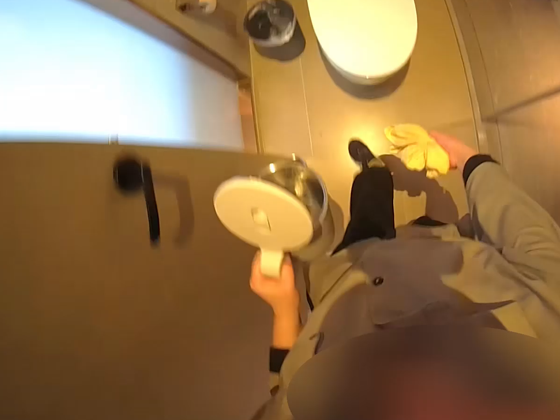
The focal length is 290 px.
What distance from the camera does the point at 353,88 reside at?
3.902ft

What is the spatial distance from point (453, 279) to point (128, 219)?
43.2 cm

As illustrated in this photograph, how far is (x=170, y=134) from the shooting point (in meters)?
0.828

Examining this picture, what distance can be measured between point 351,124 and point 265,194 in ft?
3.398

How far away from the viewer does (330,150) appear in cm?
127.3

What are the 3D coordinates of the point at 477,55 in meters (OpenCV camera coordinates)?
(0.891, -0.731, 0.961)

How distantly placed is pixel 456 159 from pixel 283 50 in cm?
101.2

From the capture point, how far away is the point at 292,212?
333 millimetres

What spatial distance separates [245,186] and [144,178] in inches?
7.25

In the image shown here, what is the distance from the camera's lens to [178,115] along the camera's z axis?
0.835m

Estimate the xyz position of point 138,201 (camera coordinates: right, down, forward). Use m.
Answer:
(-0.219, -0.011, 0.405)

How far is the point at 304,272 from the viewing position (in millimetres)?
643

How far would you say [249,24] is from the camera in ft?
3.392

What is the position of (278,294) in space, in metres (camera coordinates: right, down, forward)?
(-0.005, 0.128, 0.423)

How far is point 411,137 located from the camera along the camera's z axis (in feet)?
1.953

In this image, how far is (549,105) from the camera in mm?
854
